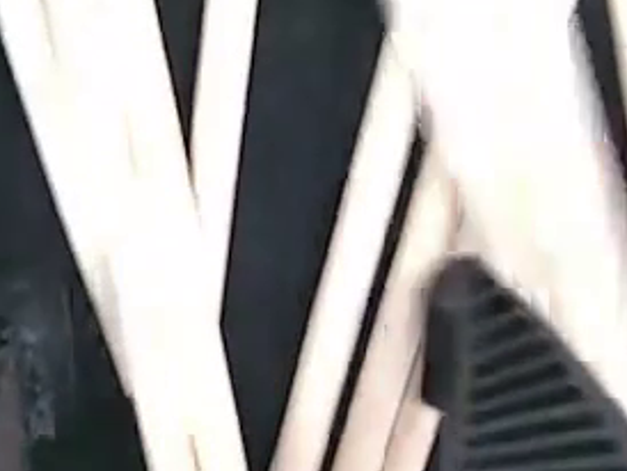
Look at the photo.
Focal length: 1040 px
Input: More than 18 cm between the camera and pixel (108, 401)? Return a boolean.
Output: false
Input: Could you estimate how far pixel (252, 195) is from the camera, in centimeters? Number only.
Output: 12.3
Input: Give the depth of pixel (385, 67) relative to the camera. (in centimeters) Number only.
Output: 12.2
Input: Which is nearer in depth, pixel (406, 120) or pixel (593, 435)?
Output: pixel (593, 435)
